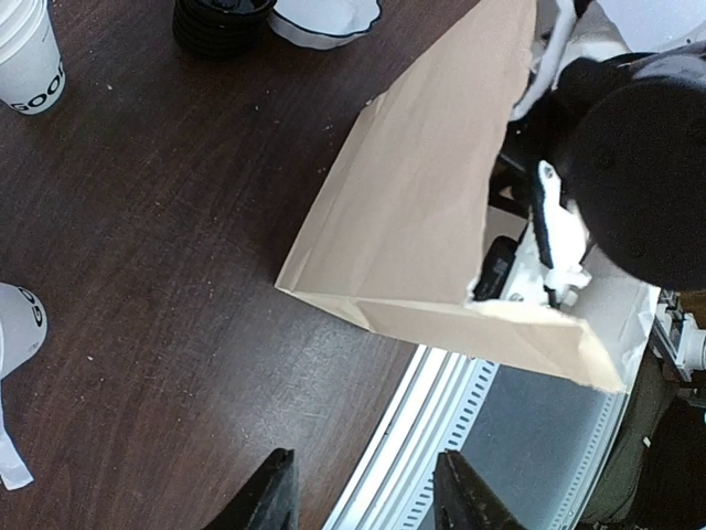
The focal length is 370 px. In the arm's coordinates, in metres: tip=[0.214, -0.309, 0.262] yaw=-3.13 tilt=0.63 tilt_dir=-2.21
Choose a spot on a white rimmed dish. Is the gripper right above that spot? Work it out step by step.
White rimmed dish: pixel (325, 18)
Where the gripper would land: (253, 350)
Error right in the picture ≈ 0.051 m
Error up in the picture ≈ 0.360 m
Picture right, in the arm's axes = (cos(yaw), sin(yaw)) = (cos(-3.13), sin(-3.13)) = (-1.000, -0.012)
Picture up, in the arm's axes = (-sin(yaw), cos(yaw)) = (0.012, -1.000)
Move = error right · picture right + error up · picture up = 0.051 · (-1.000, -0.012) + 0.360 · (0.012, -1.000) = (-0.047, -0.361) m
New position = tip + move = (0.214, -0.309) + (-0.047, -0.361) = (0.167, -0.670) m
Length of the move = √((-0.047)² + (-0.361)²) = 0.364 m
Lined up (within 0.02 m)? 0.364 ≥ 0.02, so no
